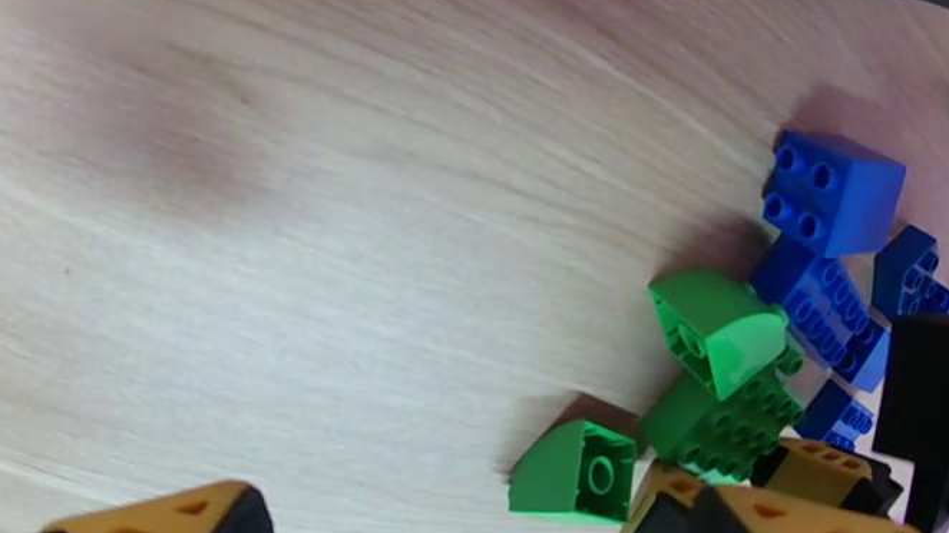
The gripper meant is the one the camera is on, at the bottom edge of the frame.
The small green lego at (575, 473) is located 9.4 cm from the end effector's fingertips.
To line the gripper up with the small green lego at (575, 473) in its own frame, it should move 2.9 cm to the right and 6.5 cm down.
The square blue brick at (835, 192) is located 13.7 cm from the end effector's fingertips.
